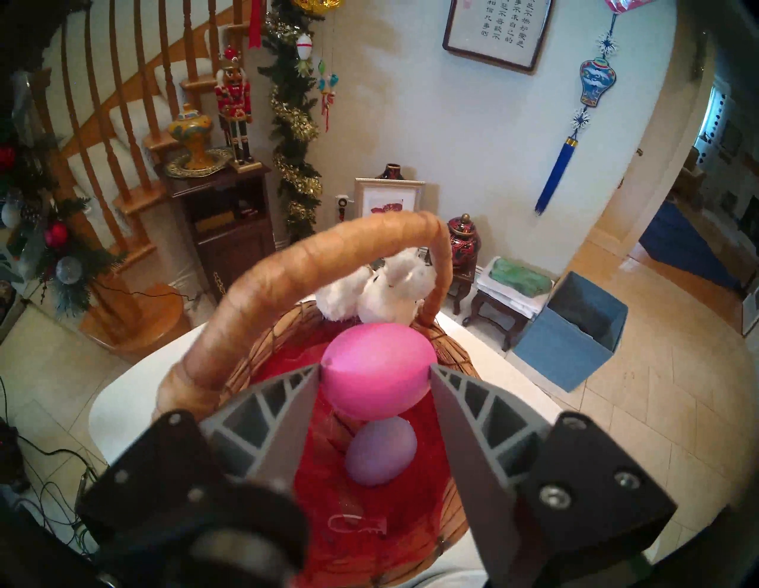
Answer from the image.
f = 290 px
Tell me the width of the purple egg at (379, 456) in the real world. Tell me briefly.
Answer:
Close to 0.05 m.
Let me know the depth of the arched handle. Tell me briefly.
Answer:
Roughly 0.07 m.
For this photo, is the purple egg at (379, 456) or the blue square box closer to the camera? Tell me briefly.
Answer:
The purple egg, it seems.
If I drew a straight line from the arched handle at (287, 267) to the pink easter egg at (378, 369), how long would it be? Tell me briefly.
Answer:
About 0.06 m.
